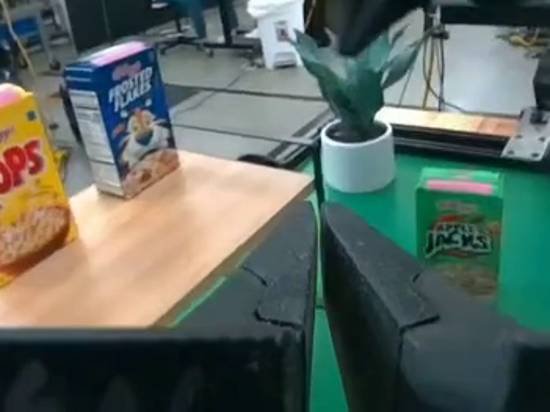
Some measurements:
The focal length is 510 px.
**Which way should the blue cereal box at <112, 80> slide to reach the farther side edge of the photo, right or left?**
right

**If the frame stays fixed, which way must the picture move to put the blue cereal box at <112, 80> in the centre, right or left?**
right

